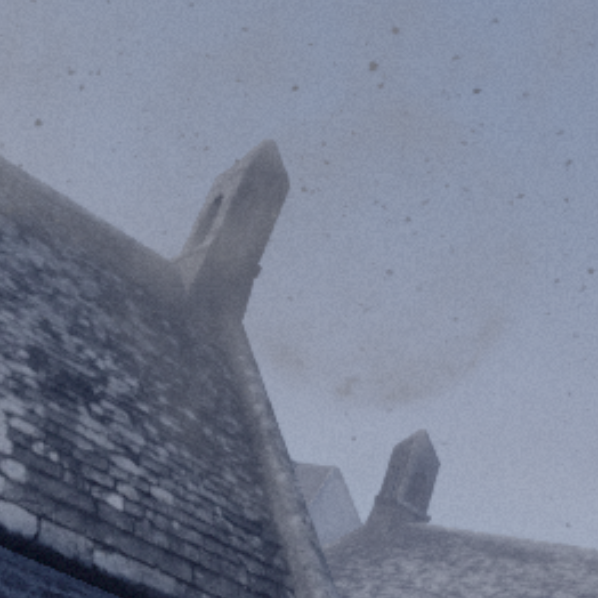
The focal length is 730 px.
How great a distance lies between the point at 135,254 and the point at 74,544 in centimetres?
829

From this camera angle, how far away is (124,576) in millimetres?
7387

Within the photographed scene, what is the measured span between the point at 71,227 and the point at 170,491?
255 inches

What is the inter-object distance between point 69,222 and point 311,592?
26.9 feet

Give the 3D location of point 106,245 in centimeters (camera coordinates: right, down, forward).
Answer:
(-388, -104, 1401)

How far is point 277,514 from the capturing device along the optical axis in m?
10.5

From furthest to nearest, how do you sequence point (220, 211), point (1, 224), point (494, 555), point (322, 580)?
point (494, 555), point (220, 211), point (1, 224), point (322, 580)

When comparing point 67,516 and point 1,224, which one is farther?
point 1,224

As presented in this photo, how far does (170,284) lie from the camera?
48.0ft

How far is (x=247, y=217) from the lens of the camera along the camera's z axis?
56.3 feet

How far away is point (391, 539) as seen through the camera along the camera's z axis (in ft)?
95.8

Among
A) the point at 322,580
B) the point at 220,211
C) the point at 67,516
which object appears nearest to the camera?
the point at 67,516

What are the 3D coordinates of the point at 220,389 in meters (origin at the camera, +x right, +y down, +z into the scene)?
(-1.43, 1.57, 12.46)

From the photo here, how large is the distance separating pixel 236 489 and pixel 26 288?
4302 mm

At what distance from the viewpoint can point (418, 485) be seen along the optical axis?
3200 cm

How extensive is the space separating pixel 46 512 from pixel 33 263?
5.14 metres

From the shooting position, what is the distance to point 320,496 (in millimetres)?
38249

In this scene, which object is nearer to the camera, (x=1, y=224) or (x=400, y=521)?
(x=1, y=224)

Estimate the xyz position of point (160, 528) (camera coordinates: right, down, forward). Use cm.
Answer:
(-168, 273, 847)

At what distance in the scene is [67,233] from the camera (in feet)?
43.1

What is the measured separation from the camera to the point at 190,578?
8.15m

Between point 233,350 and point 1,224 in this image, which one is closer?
point 1,224

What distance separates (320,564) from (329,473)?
101 feet
